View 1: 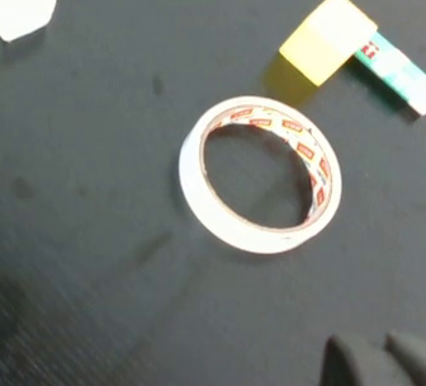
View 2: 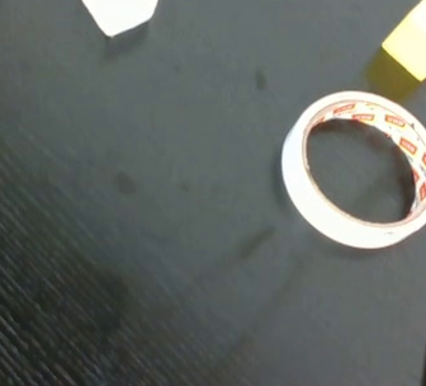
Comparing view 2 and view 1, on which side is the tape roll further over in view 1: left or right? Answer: left
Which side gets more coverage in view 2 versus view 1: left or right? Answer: left
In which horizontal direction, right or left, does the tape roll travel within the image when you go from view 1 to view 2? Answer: right
